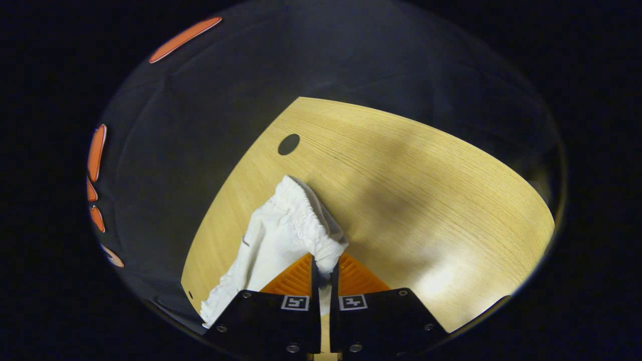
Find the depth of the spot at pixel <191, 166>.
0.282 meters
I'm trying to figure out if the spot at pixel <224, 277> or the spot at pixel <345, 281> is closer to the camera. Which?
The spot at pixel <345, 281>
If I'm looking through this camera, how far away is the spot at pixel <203, 217>?
0.377 meters
What's the depth to the spot at pixel <283, 126>?
0.355 meters
